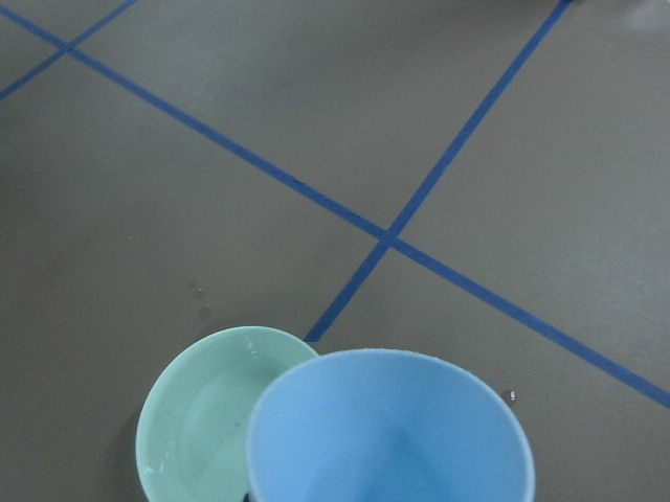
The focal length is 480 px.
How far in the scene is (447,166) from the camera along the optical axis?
0.418 m

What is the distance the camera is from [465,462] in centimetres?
15.1

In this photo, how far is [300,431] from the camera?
15.3 centimetres

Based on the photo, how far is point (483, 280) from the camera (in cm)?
36.6

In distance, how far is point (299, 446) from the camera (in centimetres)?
15.3

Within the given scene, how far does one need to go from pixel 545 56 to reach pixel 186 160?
0.362 metres

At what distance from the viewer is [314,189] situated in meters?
0.411

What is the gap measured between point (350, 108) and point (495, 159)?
0.141 meters

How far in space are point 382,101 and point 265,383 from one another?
28.0 cm

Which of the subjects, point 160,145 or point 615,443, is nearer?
point 615,443

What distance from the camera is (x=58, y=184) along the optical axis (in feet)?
1.393

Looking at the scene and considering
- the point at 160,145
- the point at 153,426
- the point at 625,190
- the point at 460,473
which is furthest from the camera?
the point at 160,145

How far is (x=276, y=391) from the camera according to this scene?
14.5cm

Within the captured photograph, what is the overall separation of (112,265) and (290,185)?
0.157 meters

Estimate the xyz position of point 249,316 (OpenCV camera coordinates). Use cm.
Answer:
(-6.3, 5.0, 35.8)

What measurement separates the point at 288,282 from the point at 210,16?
33.7 centimetres

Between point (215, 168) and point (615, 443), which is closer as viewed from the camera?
point (615, 443)

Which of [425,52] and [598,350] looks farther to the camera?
[425,52]

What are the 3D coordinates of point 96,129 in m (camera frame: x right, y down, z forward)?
(-0.225, -0.113, 0.454)

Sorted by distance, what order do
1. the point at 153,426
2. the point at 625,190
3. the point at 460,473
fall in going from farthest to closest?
the point at 625,190, the point at 153,426, the point at 460,473

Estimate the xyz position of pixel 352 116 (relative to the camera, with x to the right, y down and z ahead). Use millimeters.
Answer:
(16, -124, 450)

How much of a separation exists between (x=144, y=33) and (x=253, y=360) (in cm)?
39.3

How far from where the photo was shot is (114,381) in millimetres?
338
